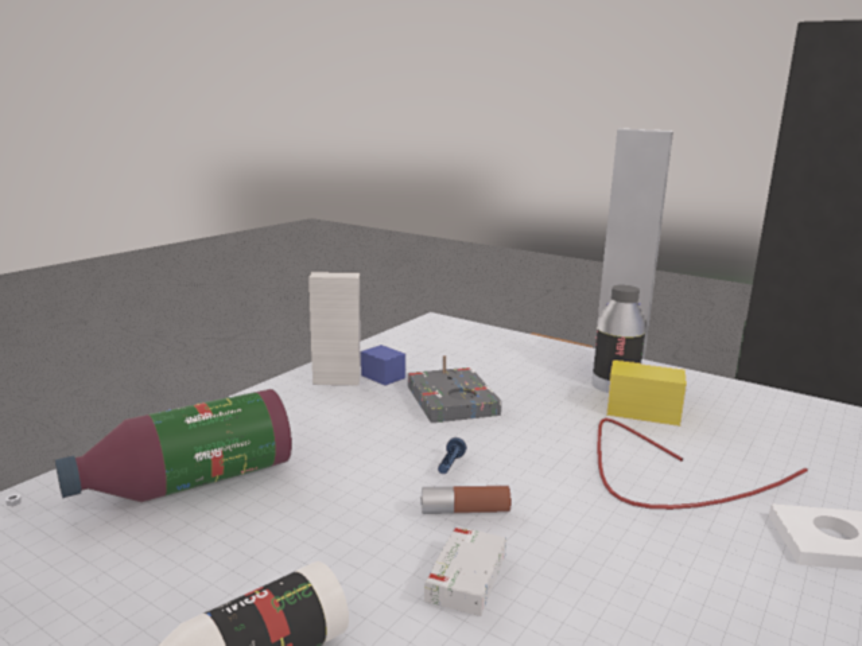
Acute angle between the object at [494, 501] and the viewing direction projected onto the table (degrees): 85°
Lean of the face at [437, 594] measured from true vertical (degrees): 0°
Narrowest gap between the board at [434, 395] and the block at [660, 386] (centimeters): 11 cm
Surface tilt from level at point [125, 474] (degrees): 82°
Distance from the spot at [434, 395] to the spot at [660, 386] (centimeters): 23 cm
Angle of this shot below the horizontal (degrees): 18°
